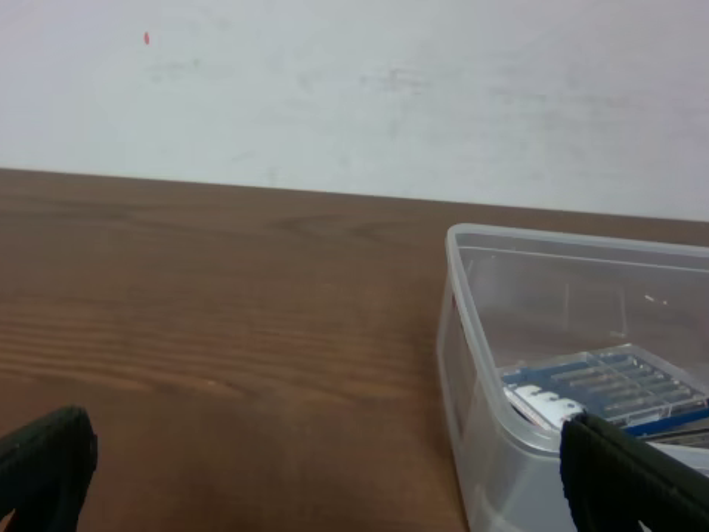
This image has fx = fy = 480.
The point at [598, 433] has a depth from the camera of 85 mm.
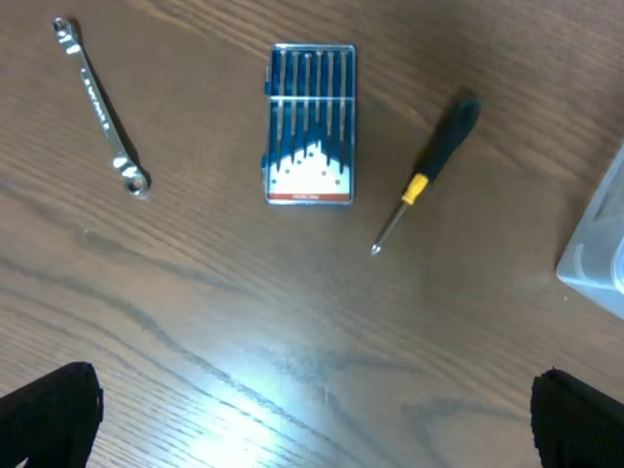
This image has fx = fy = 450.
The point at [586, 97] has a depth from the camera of 366 mm.
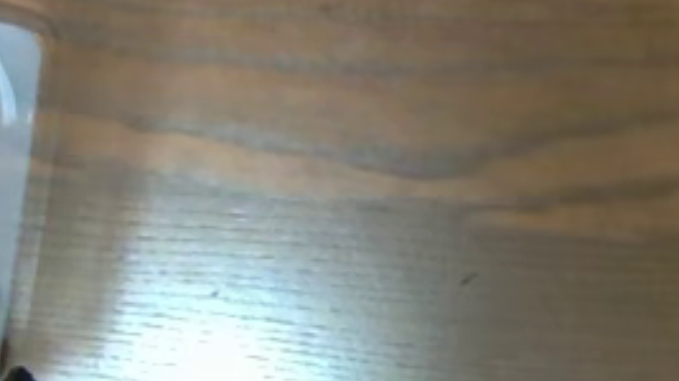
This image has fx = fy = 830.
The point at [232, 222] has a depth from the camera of 308 mm.
